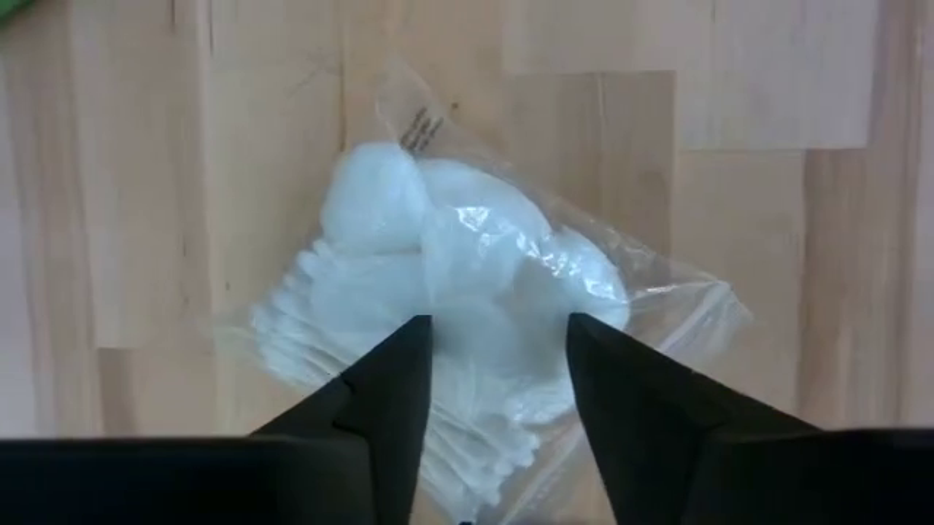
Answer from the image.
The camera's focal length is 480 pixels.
Query: To get the tool pointing straight at the lumpy white packet located at column 453, row 263, which way do I go and by how much? [meters] Reply in plain English.
Result: I'd say 0.013m left and 0.017m up.
Query: What's the approach-axis offset to the lumpy white packet located at column 453, row 263 from the fingertips? [meters] Reply in plain English.
Result: 0.005m from the fingertips.
